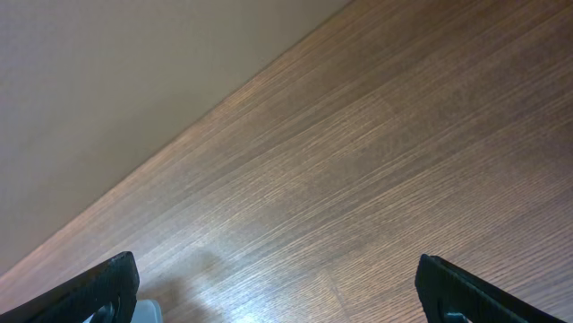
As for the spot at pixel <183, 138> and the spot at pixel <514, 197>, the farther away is the spot at pixel <183, 138>.
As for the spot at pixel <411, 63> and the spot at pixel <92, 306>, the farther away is the spot at pixel <411, 63>.
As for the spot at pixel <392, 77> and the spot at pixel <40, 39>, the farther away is the spot at pixel <392, 77>.
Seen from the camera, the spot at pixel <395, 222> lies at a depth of 0.32 metres.
